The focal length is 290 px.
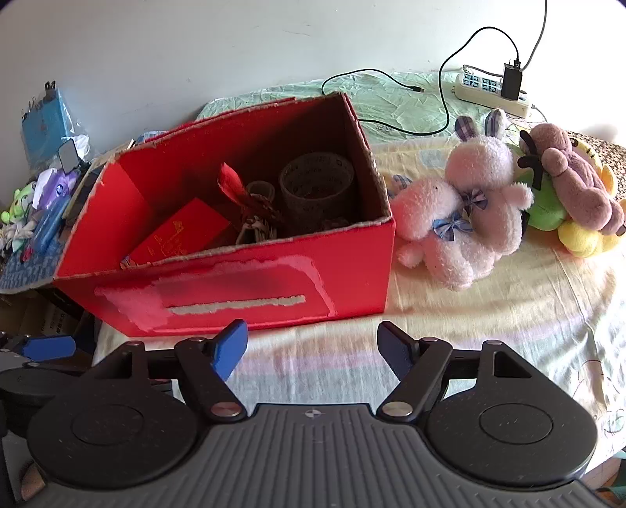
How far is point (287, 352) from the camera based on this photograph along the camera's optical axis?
25.8 cm

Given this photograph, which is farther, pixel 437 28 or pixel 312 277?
pixel 437 28

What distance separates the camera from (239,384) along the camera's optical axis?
246mm

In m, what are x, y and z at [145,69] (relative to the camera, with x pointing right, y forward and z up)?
(-0.423, 0.530, 0.460)

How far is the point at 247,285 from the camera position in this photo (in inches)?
7.99

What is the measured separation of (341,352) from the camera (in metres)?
0.251

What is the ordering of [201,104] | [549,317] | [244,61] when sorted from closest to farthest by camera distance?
[549,317] < [244,61] < [201,104]

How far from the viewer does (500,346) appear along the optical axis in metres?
0.079

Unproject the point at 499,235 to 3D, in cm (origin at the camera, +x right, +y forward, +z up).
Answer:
(17.1, 23.3, 1.7)

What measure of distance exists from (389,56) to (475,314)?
59.7 cm

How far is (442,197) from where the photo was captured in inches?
9.91

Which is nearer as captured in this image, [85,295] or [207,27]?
[85,295]

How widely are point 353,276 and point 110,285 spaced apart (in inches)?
7.49

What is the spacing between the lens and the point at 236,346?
0.365 feet

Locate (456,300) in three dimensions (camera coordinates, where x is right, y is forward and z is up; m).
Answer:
(0.138, 0.259, -0.046)

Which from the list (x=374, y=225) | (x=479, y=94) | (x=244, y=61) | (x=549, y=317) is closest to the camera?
(x=374, y=225)

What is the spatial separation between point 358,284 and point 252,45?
23.84 inches

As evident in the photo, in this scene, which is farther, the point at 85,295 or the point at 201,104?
the point at 201,104

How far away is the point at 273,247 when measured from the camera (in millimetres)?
171

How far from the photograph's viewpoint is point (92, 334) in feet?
2.409

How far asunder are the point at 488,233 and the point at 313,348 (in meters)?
0.198

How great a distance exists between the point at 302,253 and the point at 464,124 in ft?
0.847

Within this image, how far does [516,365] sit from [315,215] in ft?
0.803
